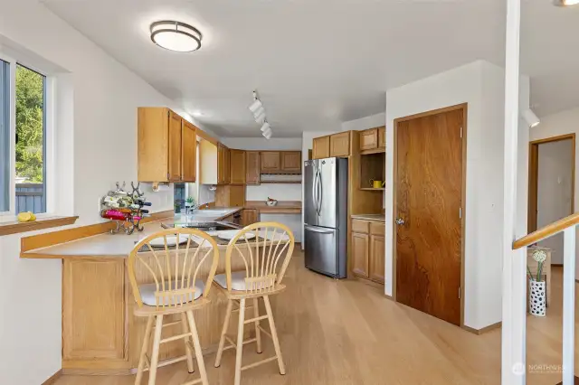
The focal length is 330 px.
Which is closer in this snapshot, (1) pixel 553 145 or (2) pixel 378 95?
(2) pixel 378 95

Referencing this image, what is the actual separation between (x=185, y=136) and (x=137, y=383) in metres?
2.63

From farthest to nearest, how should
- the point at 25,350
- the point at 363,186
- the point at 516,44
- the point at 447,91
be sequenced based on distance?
the point at 363,186, the point at 447,91, the point at 25,350, the point at 516,44

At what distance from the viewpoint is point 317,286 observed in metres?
4.34

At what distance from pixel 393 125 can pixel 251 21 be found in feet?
7.12

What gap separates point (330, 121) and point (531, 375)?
14.2 feet

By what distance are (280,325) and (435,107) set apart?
8.58 ft

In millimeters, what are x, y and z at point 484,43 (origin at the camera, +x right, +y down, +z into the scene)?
(1526, -1165, 2559)

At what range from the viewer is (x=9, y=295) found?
71.7 inches

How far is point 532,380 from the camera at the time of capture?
85.6 inches

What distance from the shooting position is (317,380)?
2.17m

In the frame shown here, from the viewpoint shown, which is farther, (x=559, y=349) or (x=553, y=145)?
(x=553, y=145)

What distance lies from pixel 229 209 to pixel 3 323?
4215 millimetres

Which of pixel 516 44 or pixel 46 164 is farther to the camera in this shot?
pixel 46 164

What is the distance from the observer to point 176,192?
477 centimetres

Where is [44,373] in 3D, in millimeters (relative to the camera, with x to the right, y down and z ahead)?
(-1543, 1143, 2061)

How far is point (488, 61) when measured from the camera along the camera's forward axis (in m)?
2.92

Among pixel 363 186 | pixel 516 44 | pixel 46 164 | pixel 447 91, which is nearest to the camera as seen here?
pixel 516 44

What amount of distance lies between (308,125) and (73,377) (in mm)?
4813

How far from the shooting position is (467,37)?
8.05 ft

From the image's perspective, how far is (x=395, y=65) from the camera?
3025mm

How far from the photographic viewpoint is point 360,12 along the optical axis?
2104mm

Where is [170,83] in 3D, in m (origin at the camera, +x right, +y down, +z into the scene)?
(-1.30, -1.19, 3.58)
